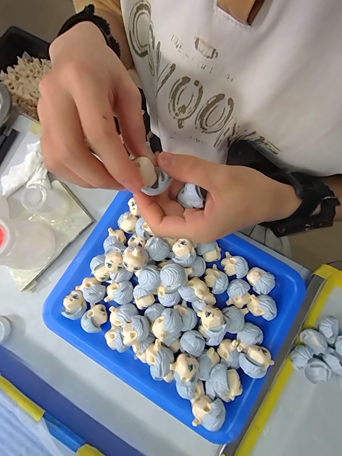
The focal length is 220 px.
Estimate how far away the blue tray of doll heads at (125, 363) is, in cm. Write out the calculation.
Endpoints: (77, 253), (265, 379)
Actual span: about 23.0 cm
Apparent span = sqrt((265 - 77)^2 + (379 - 253)^2) = 226 px
Depth = focal length * actual span / apparent span = 220 * 23.0 / 226 = 22.4 cm
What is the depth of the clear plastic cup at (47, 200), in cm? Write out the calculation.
Endpoints: (24, 188), (66, 214)
Actual span: about 5.5 cm
Apparent span = sqrt((66 - 24)^2 + (214 - 188)^2) = 49 px
Depth = focal length * actual span / apparent span = 220 * 5.5 / 49 = 24.7 cm
